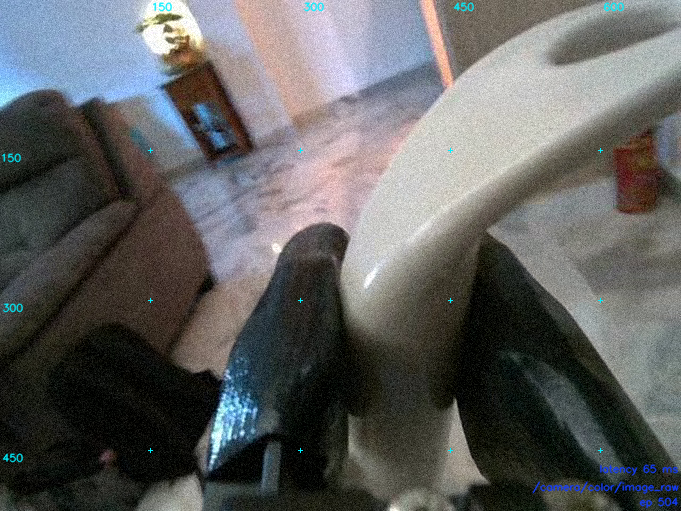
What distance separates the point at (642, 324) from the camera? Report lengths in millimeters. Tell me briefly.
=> Roughly 954 mm.
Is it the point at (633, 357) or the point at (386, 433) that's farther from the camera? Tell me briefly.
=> That would be the point at (633, 357).
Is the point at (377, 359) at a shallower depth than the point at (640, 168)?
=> Yes.
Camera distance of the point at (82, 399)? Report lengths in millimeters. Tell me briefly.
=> 1001 mm, roughly.
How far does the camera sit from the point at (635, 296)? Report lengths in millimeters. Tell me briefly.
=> Close to 1001 mm.
